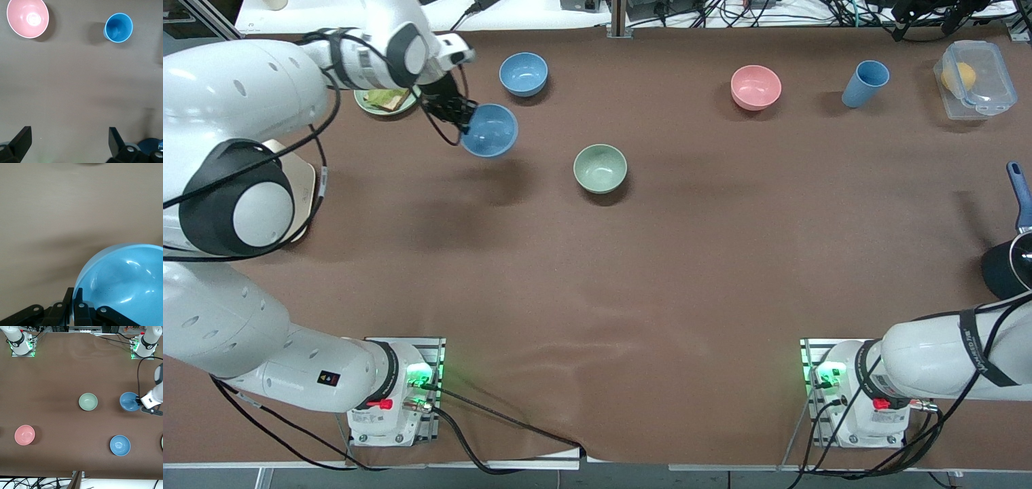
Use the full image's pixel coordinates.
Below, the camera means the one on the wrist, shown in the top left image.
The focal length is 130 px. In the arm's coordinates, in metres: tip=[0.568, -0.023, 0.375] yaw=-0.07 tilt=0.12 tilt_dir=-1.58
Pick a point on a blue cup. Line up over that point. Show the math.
Blue cup: pixel (118, 27)
Going straight down, the gripper lands at: (75, 74)
Error right in the picture ≈ 0.159 m
Error up in the picture ≈ 0.177 m
Picture right, in the arm's axes = (cos(yaw), sin(yaw)) = (cos(-0.07), sin(-0.07)) = (0.998, -0.070)
Picture up, in the arm's axes = (-sin(yaw), cos(yaw)) = (0.070, 0.998)
Move = error right * picture right + error up * picture up = 0.159 * (0.998, -0.070) + 0.177 * (0.070, 0.998) = (0.171, 0.166) m
New position = tip + move = (0.568, -0.023) + (0.171, 0.166) = (0.739, 0.143) m
Distance to move = sqrt(0.171^2 + 0.166^2) = 0.238 m
Already lined up (within 0.02 m)? 0.238 >= 0.02, so no
